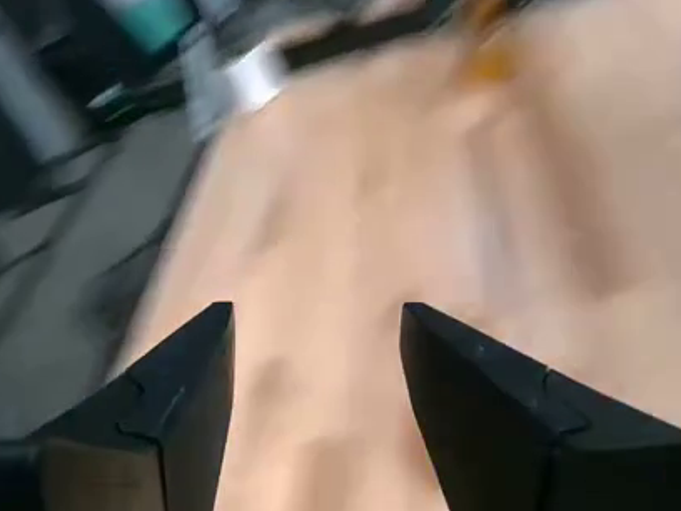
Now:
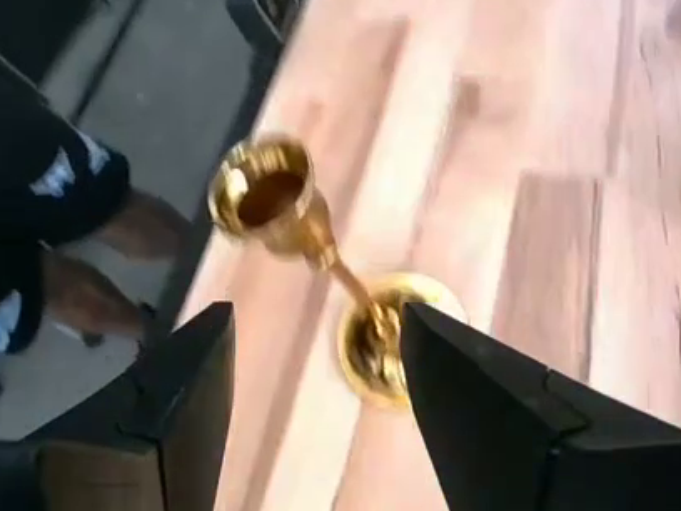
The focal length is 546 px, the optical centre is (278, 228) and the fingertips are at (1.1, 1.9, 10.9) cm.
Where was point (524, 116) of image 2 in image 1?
[310, 392]
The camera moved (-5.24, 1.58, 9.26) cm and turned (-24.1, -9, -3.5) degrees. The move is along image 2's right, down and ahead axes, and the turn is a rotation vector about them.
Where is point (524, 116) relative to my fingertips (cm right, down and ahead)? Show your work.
Match in image 1: (310, 392)
Lens distortion: small
With the camera's turn undone = (310, 392) rotated by (24.1, 9, 3.5) degrees = (393, 162)
Shift in x = 393 - 524 = -131 px
Pixels from centre = 393 - 278 = 115 px
Depth = (focal length * move right - pixels from centre * move ahead) / shift = (546 * (-5.24) - 115 * 9.26) / (-131) = (-2861.04 - 1064.9) / (-131) = -3925.94 / (-131) = 30.0 cm
Right of the camera = (x - centre x) * depth / focal length = (524 - 278) * 30.0 / 546 = 13.5 cm
Down from the camera = (y - centre y) * depth / focal length = (116 - 228) * 30.0 / 546 = -6.2 cm
From the fingertips = (right, down, depth) - fingertips = (13.5, -6.2, 30.0) - (1.1, 1.9, 10.9) = (12.4, -8.1, 19.1) cm
Would the fingertips close on that exact spot? no
